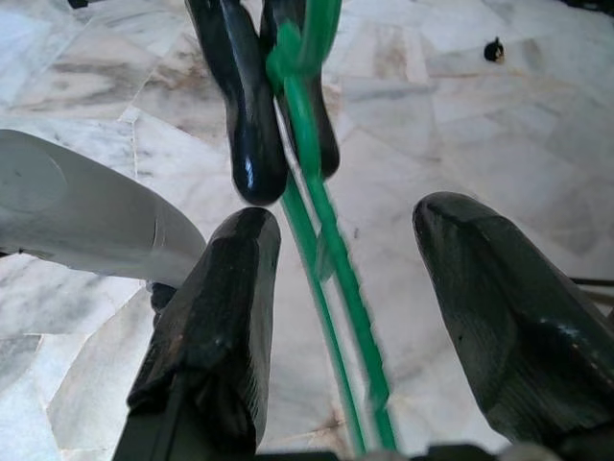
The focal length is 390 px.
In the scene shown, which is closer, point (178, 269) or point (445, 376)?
point (178, 269)

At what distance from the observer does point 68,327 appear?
840 mm

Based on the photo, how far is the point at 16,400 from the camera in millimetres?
773

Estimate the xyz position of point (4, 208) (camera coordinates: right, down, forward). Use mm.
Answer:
(-211, -11, 269)

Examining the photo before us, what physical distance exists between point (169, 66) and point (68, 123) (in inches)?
13.53

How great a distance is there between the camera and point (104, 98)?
1134mm

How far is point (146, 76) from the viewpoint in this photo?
1188 mm

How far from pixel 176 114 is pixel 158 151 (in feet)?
0.45

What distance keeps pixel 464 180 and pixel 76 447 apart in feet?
3.68

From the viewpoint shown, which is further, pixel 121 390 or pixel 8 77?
pixel 8 77

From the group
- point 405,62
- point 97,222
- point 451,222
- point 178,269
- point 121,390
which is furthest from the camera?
point 405,62

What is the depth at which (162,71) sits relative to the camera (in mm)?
1203

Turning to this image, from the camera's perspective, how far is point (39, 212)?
0.927ft

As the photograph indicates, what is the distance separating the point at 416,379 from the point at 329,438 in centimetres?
22.4

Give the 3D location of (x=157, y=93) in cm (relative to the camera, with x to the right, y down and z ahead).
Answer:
(-44.8, -39.5, 116.0)

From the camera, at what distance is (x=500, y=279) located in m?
0.06

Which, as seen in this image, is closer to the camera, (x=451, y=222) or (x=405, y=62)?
(x=451, y=222)

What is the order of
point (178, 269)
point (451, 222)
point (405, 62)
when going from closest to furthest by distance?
point (451, 222), point (178, 269), point (405, 62)

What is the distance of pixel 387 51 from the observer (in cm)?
137.0

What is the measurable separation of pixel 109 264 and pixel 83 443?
0.60 meters

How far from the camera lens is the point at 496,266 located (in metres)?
0.06

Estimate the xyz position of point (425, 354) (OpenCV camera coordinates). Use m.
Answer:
(0.265, 0.289, 0.866)

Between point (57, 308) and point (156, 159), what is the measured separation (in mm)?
437
